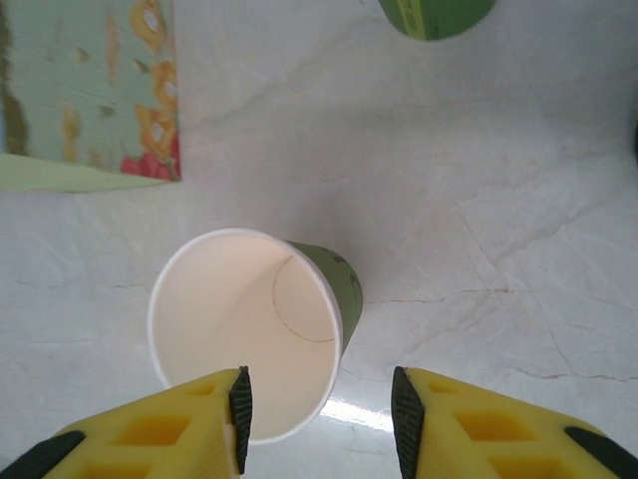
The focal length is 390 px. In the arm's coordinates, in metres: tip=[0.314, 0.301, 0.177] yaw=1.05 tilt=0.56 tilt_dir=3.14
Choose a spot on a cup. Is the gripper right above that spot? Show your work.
Cup: pixel (271, 314)
Where the gripper would land: (396, 301)
Error right in the picture ≈ -0.083 m
Error up in the picture ≈ -0.011 m
Picture right, in the arm's axes = (cos(yaw), sin(yaw)) = (cos(1.05), sin(1.05)) = (0.498, 0.867)
Picture up, in the arm's axes = (-sin(yaw), cos(yaw)) = (-0.867, 0.498)
Move = error right × picture right + error up × picture up = -0.083 × (0.498, 0.867) + (-0.011) × (-0.867, 0.498) = (-0.032, -0.077) m
Target = tip + move = (0.314, 0.301) + (-0.032, -0.077) = (0.282, 0.224) m
Distance to move = √((-0.032)² + (-0.077)²) = 0.083 m
Lined up (within 0.02 m)? 0.083 ≥ 0.02, so no
